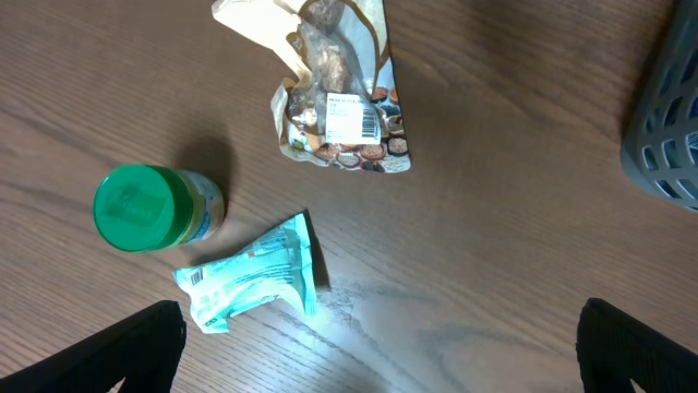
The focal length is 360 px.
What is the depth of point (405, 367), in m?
0.315
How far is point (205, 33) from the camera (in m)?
0.343
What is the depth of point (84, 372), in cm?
6.0
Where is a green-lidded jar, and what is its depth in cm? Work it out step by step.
Pixel: (158, 209)
Edges: (158, 166), (158, 249)
Size in pixels = 249 - 166 = 83 px
True size: about 6.1 cm
Depth = focal length * true size / size in pixels = 360 * 6.1 / 83 = 26.5 cm
